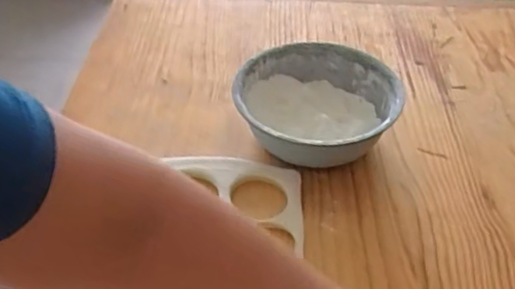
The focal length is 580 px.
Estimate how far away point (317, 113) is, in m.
0.749
